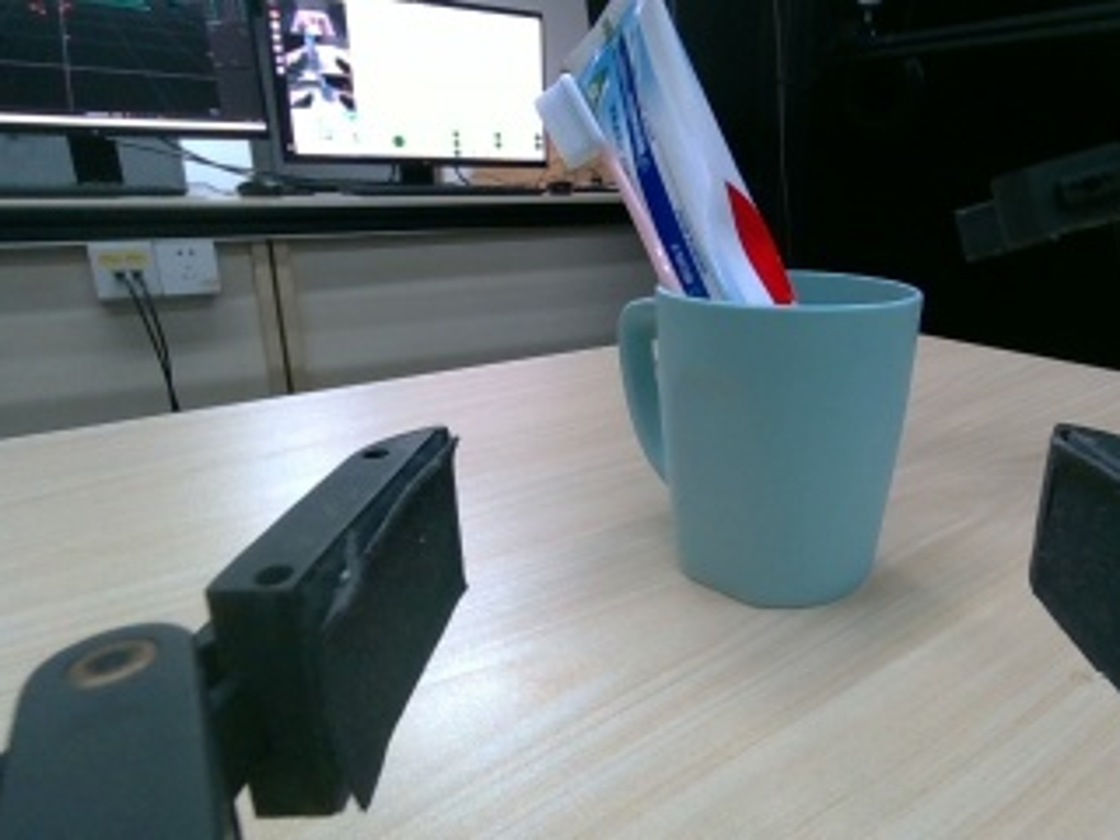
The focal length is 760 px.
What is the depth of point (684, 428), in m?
0.232
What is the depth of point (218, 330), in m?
1.271
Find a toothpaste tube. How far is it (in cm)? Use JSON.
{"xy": [628, 64], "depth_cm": 23.5}
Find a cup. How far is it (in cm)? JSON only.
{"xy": [768, 386], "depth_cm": 22.1}
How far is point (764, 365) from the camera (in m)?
0.218
